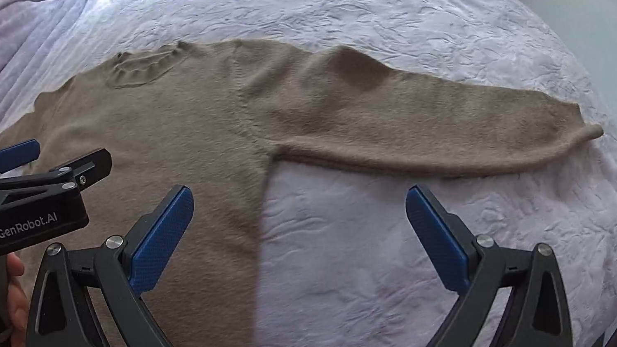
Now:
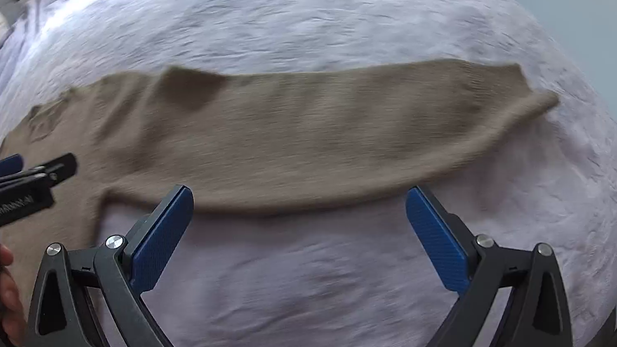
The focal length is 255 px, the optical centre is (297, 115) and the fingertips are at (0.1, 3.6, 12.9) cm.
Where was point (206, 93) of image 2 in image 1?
[375, 78]
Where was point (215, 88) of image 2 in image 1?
[383, 75]
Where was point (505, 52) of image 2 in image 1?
[569, 94]
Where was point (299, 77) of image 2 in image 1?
[446, 82]
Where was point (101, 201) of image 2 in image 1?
[271, 157]
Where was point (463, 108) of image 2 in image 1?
[549, 126]
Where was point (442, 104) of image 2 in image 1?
[538, 121]
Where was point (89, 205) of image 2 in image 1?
[254, 159]
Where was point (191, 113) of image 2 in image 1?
[363, 92]
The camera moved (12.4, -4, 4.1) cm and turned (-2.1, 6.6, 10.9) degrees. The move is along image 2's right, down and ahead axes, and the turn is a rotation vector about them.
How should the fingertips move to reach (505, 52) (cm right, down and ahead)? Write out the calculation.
Same point in image 1: (569, 94)
Lens distortion: too large to triangulate
Estimated depth ≈ 19.1 cm
Right of the camera ≈ 21.4 cm
Down from the camera ≈ -6.5 cm
Offset = (right, down, depth) - fingertips = (21.4, -6.5, 19.1) - (0.1, 3.6, 12.9) = (21.3, -10.1, 6.2) cm
Between the fingers? no
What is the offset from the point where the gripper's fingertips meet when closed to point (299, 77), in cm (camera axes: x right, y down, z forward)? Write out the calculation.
Same point in image 1: (446, 82)
Lens distortion: too large to triangulate
Estimated depth ≈ 21.7 cm
Right of the camera = (x - centre x) * depth / focal length = (299 - 297) * 21.7 / 255 = 0.2 cm
Down from the camera = (y - centre y) * depth / focal length = (77 - 115) * 21.7 / 255 = -3.2 cm
Offset = (right, down, depth) - fingertips = (0.2, -3.2, 21.7) - (0.1, 3.6, 12.9) = (0.1, -6.8, 8.8) cm
Between the fingers? no
